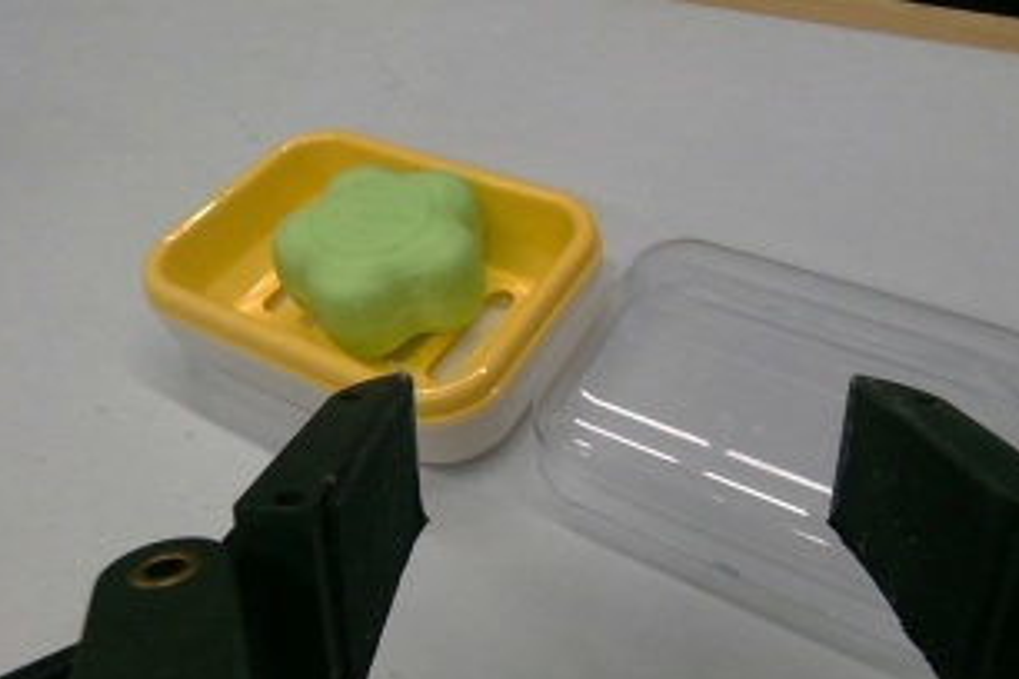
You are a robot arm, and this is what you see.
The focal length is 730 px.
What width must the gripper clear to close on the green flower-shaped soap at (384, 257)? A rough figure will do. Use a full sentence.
The green flower-shaped soap at (384, 257) is roughly 6 centimetres across.
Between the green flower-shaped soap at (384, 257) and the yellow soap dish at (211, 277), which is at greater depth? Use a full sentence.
Of the green flower-shaped soap at (384, 257) and the yellow soap dish at (211, 277), the camera is farther from the yellow soap dish.
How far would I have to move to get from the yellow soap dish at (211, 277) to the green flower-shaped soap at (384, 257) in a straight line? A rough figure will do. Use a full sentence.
The direct distance between the yellow soap dish at (211, 277) and the green flower-shaped soap at (384, 257) works out to 8 centimetres.
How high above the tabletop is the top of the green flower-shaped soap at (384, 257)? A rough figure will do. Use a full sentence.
The top of the green flower-shaped soap at (384, 257) is 5 centimetres above the tabletop.
